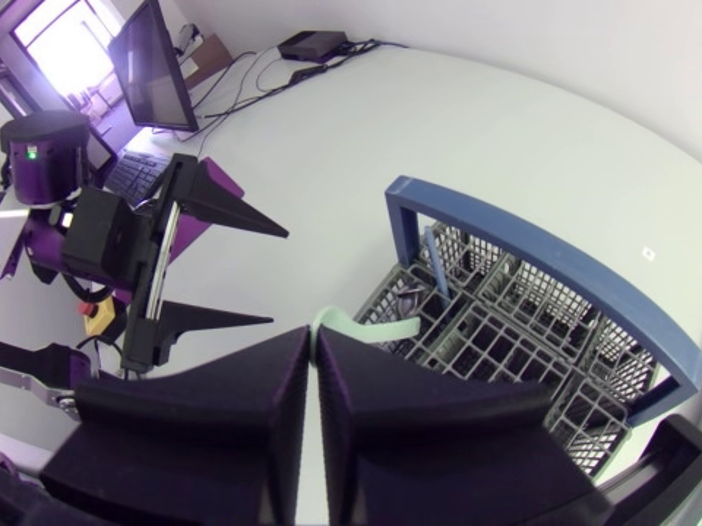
Operator: What is the distance between the spot at (92, 263) and the spot at (578, 401), measured point to point, in mm? A rough figure will do.
Robot: Approximately 312 mm
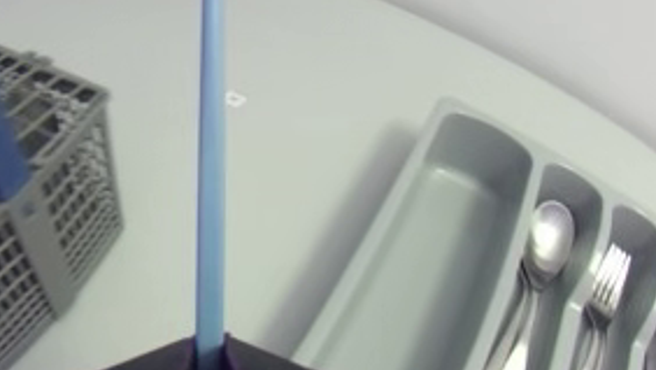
Operator: What is the distance between the spot at (45, 63) and the spot at (357, 108), measured point to point, in mm? A rough figure will do.
Robot: Approximately 272 mm
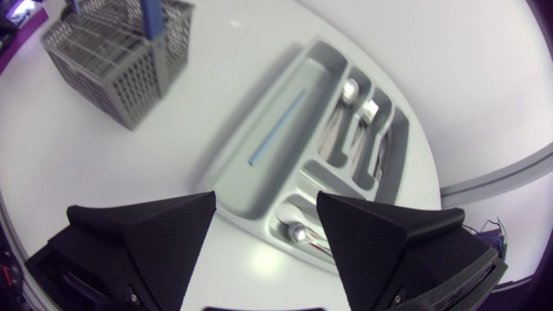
Operator: What is the distance between the spot at (241, 138) and the spot at (229, 44), measured point to point, in mm? A rough figure will do.
Robot: Approximately 210 mm
